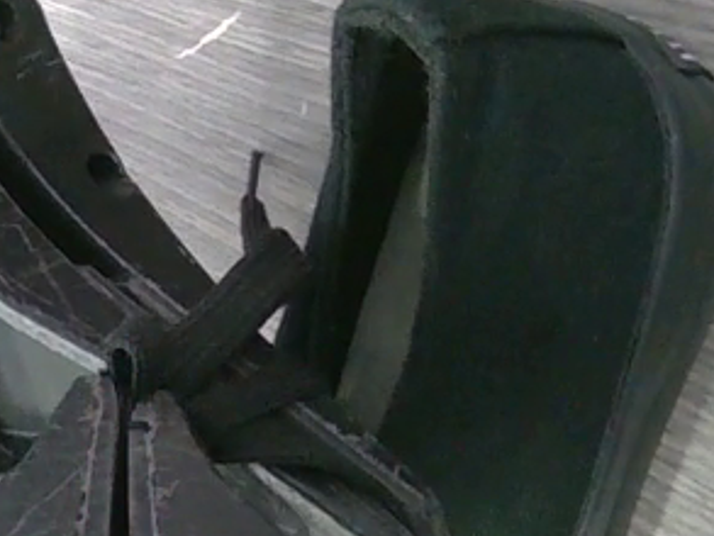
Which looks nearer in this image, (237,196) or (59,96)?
(59,96)

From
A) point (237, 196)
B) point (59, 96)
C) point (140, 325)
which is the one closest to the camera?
point (140, 325)

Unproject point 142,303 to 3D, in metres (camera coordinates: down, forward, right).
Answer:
(0.005, 0.160, -0.033)

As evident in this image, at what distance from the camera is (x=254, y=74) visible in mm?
276

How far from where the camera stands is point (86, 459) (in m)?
0.107

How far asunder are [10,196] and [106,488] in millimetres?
82

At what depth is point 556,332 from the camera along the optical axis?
17.7 centimetres

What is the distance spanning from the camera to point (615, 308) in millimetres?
180

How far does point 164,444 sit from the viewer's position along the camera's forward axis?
113mm

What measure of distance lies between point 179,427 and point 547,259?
0.074 metres

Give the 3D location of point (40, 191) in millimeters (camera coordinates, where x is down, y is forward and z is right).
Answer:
(-13, 166, -52)

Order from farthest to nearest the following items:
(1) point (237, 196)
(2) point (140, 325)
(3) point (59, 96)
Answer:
(1) point (237, 196), (3) point (59, 96), (2) point (140, 325)

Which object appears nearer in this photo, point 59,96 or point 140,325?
point 140,325

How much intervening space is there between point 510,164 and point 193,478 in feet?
0.262

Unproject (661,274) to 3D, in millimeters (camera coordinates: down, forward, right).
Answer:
(1, 182, 47)

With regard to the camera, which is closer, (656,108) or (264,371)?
(264,371)

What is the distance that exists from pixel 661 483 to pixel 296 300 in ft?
0.249

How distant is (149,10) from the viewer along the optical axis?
0.996 ft

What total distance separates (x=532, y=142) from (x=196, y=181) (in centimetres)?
14.5

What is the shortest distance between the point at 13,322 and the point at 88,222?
0.077 feet

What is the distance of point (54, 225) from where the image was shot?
166 mm

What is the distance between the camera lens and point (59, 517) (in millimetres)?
90

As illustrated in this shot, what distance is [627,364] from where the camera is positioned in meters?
0.183
